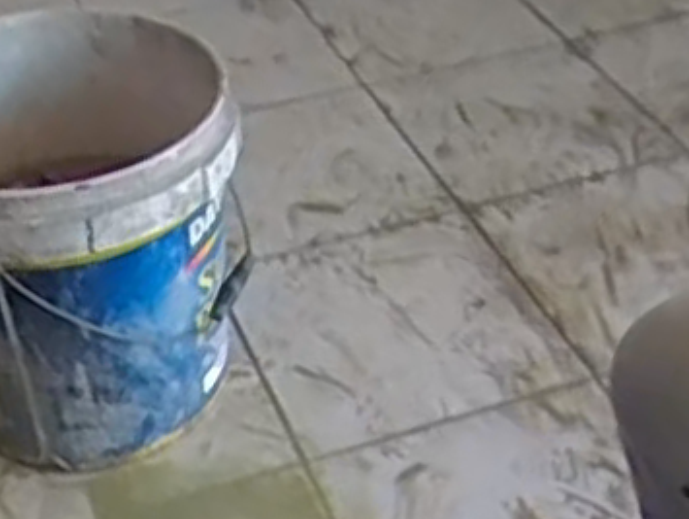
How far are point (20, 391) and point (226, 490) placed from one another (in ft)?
0.671

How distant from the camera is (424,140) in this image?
167.2cm

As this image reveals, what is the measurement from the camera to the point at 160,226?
1041mm

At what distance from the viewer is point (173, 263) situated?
1.096 m

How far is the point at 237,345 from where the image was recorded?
1.337m

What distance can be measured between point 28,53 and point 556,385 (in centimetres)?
60.9

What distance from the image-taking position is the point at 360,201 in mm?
1582

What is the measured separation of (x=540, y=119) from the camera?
68.25 inches

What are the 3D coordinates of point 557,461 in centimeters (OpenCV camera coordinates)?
(19.8, 18.7, 120.2)

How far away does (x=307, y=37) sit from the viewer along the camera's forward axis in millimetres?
1956

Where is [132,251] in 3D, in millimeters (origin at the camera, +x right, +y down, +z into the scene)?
(-171, -6, 1044)

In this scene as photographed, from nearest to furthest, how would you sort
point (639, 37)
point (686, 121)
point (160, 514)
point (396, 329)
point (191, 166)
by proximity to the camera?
point (191, 166)
point (160, 514)
point (396, 329)
point (686, 121)
point (639, 37)

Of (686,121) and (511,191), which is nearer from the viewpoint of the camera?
(511,191)

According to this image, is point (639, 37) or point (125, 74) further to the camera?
point (639, 37)

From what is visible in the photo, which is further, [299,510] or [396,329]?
[396,329]

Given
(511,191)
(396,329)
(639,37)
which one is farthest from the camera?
(639,37)

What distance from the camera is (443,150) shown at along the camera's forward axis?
1.653 m

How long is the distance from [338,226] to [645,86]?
1.789ft

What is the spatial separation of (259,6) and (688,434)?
5.236ft

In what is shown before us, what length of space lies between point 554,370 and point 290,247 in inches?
13.87

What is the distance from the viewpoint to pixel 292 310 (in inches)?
55.08

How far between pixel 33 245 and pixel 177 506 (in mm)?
297

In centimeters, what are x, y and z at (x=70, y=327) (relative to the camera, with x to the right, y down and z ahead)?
(-22.5, 5.6, 106.4)
